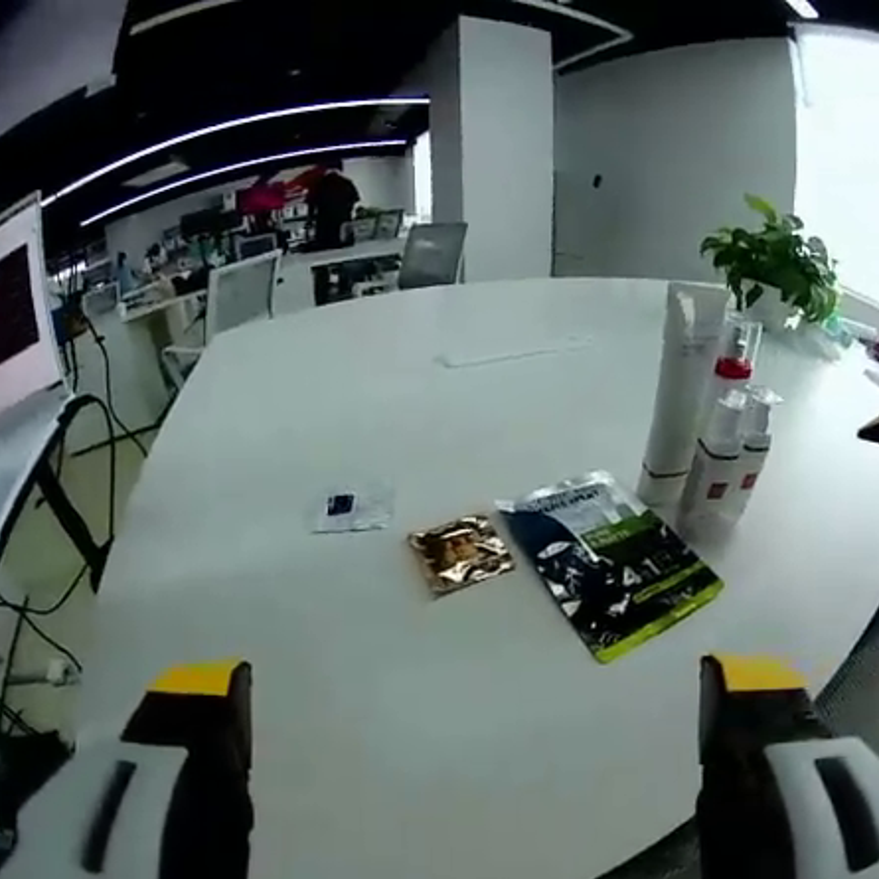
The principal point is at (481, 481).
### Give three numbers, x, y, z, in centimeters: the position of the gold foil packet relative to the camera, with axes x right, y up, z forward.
(-1.1, -5.7, 30.2)

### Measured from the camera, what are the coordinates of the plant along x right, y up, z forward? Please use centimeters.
(72.3, 51.8, 70.1)

